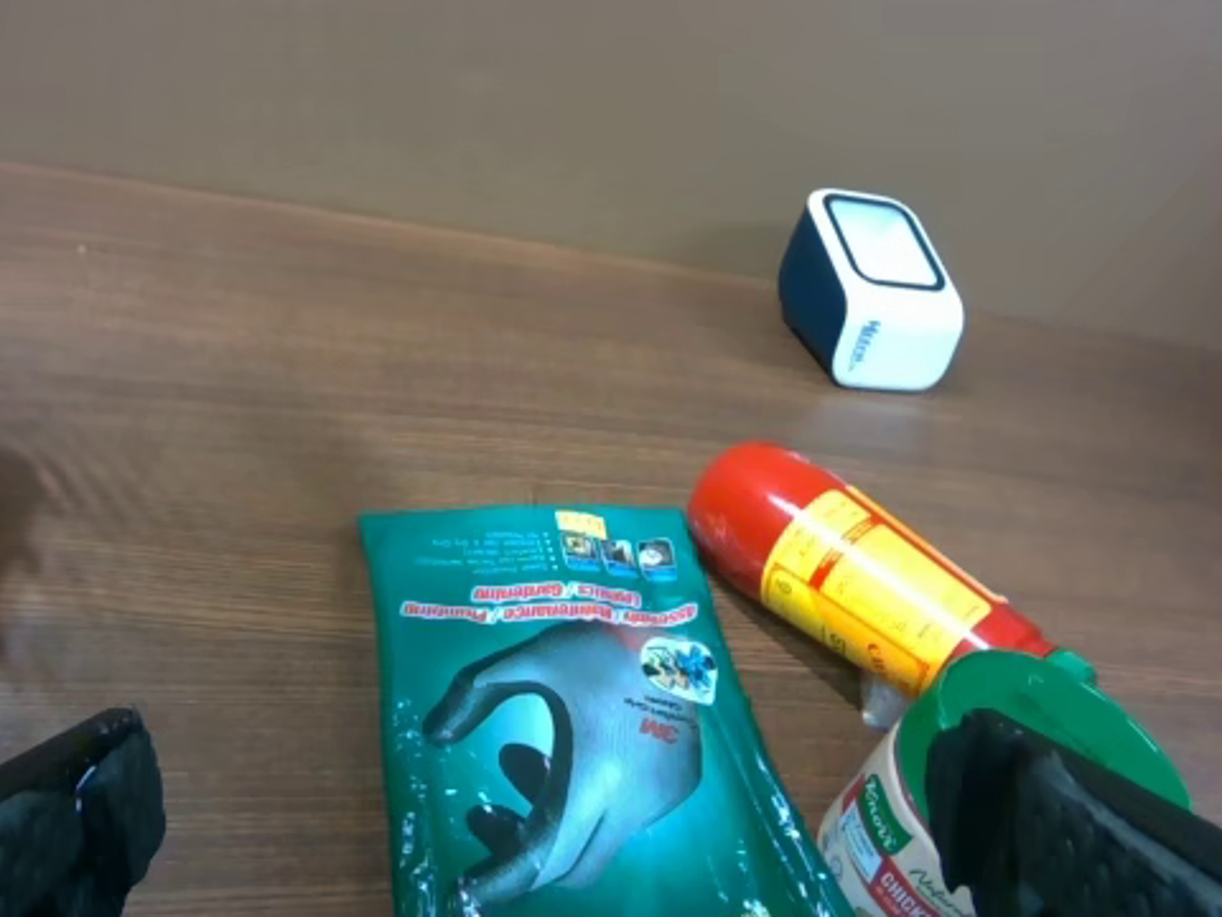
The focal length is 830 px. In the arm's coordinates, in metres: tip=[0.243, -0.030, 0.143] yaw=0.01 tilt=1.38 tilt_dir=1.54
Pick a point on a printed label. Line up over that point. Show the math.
Printed label: pixel (856, 587)
Going straight down, the gripper lands: below the picture
Offset right in the picture ~ 0.132 m
Offset up in the picture ~ 0.155 m
Picture right, in the arm's axes = (cos(yaw), sin(yaw)) = (cos(0.01), sin(0.01)) = (1.000, 0.010)
Picture up, in the arm's axes = (-sin(yaw), cos(yaw)) = (-0.010, 1.000)
Move = offset right * picture right + offset up * picture up = 0.132 * (1.000, 0.010) + 0.155 * (-0.010, 1.000) = (0.130, 0.156) m
Goal = tip + move = (0.243, -0.030) + (0.130, 0.156) = (0.373, 0.126) m
Distance to move = sqrt(0.130**2 + 0.156**2) = 0.203 m
Already lined up (within 0.02 m)? 0.203 >= 0.02, so no
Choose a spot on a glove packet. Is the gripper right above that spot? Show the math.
Glove packet: pixel (586, 801)
Going straight down, the gripper lands: below the picture
Offset right in the picture ~ 0.038 m
Offset up in the picture ~ 0.080 m
Picture right, in the arm's axes = (cos(yaw), sin(yaw)) = (cos(0.01), sin(0.01)) = (1.000, 0.010)
Picture up, in the arm's axes = (-sin(yaw), cos(yaw)) = (-0.010, 1.000)
Move = offset right * picture right + offset up * picture up = 0.038 * (1.000, 0.010) + 0.080 * (-0.010, 1.000) = (0.037, 0.080) m
Goal = tip + move = (0.243, -0.030) + (0.037, 0.080) = (0.280, 0.050) m
Distance to move = sqrt(0.037**2 + 0.080**2) = 0.088 m
Lined up (within 0.02 m)? 0.088 >= 0.02, so no
